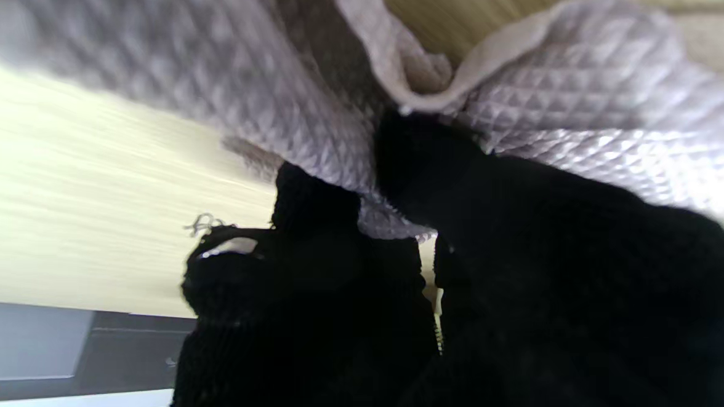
Q: What depth does the camera see point x=60, y=378 at?
1. 36.6in 2. 17.6in
A: 2. 17.6in
Q: what depth is point x=68, y=291 at
1. 12.1in 2. 8.0in
A: 1. 12.1in
Q: Length of the straight line joining point x=146, y=372 and point x=68, y=291?
1. 20.2in 2. 3.0in 3. 5.7in 4. 10.7in
A: 4. 10.7in
